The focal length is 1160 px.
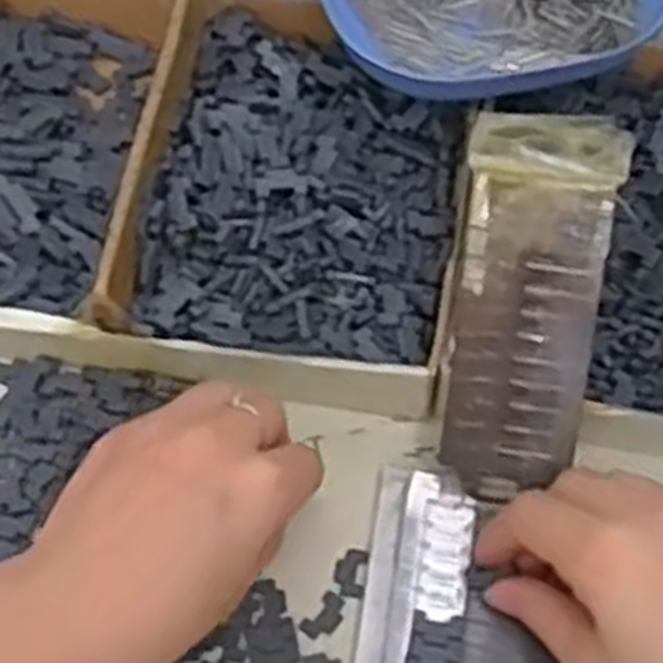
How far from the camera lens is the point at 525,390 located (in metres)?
0.41

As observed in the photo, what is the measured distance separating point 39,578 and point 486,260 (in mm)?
184

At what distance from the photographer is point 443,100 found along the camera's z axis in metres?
0.46

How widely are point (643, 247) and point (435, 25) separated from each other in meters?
0.13

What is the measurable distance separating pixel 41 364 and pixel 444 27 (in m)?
0.21

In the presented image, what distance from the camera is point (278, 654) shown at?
1.359 ft

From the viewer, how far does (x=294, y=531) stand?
434mm

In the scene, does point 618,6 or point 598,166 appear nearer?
point 598,166

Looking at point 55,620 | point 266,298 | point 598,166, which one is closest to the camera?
point 55,620

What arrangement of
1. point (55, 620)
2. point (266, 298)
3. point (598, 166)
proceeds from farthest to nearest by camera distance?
point (266, 298) → point (598, 166) → point (55, 620)

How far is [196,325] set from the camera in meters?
0.43

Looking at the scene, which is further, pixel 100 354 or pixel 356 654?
pixel 100 354

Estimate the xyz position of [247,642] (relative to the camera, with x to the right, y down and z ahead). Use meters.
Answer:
(-0.030, 0.113, 0.416)

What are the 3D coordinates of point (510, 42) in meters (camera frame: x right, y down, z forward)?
(0.073, -0.117, 0.477)

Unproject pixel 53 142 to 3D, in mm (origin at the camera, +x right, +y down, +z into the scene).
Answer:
(-115, -78, 495)

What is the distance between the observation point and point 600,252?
0.40 meters

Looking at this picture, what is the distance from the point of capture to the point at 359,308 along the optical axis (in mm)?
438

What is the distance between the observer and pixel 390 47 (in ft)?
1.58

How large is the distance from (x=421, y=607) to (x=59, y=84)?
0.28 meters

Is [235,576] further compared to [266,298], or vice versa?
[266,298]

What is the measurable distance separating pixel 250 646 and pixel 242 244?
0.15m

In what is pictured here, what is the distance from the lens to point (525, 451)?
0.41 meters

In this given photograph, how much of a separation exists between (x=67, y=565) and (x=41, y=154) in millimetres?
208
